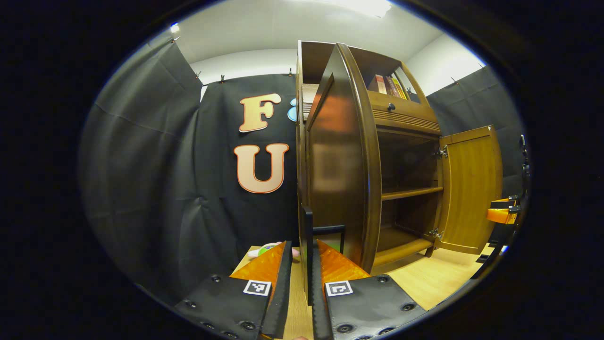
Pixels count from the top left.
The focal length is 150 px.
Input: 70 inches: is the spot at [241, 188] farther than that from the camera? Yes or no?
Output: no
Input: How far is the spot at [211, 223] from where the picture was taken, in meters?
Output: about 0.825 meters
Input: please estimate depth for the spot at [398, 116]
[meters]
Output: about 0.389 meters
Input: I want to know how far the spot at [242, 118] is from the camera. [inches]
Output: about 36.0 inches
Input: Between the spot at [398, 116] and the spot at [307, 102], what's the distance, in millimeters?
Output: about 300 millimeters
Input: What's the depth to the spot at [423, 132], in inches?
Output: about 15.9 inches
